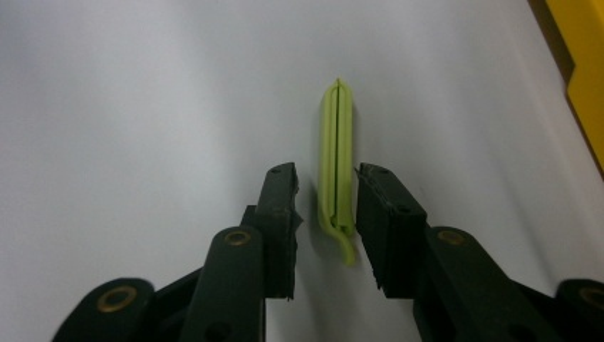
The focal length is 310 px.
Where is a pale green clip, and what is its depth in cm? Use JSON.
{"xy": [338, 161], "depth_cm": 11.0}
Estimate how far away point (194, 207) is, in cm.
11.5
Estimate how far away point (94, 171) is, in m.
0.114
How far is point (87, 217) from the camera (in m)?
0.112
